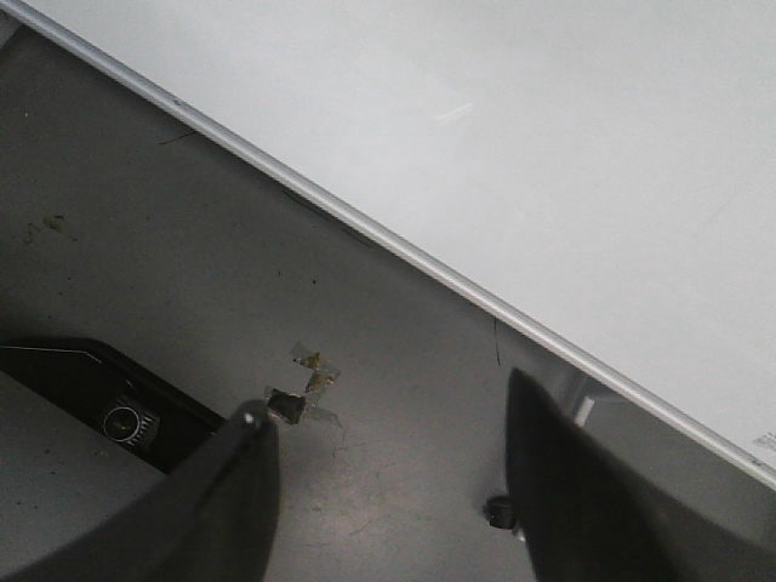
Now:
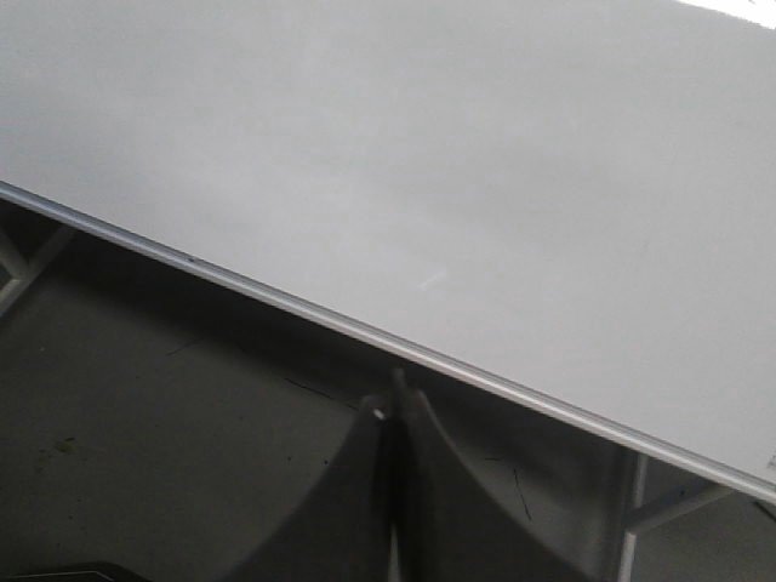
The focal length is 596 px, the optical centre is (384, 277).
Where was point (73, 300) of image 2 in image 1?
[60, 63]
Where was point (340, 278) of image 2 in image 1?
[349, 164]
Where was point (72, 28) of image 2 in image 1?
out of view
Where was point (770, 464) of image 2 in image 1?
[757, 441]
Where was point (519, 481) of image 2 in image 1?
[498, 330]
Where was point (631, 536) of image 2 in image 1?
[590, 401]
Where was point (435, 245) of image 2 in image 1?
[468, 155]
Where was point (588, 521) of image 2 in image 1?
[553, 376]
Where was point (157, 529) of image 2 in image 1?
[144, 318]
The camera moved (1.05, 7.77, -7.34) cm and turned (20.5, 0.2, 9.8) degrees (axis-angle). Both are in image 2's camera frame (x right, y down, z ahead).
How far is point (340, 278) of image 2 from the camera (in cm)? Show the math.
Same point in image 1: (349, 164)
Lens distortion: small
Without the rotation = (349, 164) rotated by (-20.5, -0.2, -9.8) degrees = (347, 386)
Parallax in y = 386 − 278 = 108 px
Pixels from centre = 386 − 277 = 109 px
Depth = (focal length × move down − pixels from centre × move ahead) ÷ parallax = (596 × 7.77 − 109 × (-7.34)) ÷ 108 = (4630.92 − (-800.06)) ÷ 108 = 5430.98 ÷ 108 = 50.3 cm
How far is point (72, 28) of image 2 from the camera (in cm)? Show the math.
Same point in image 1: out of view, so can't triangulate
Depth by eye ≈ 48.5 cm
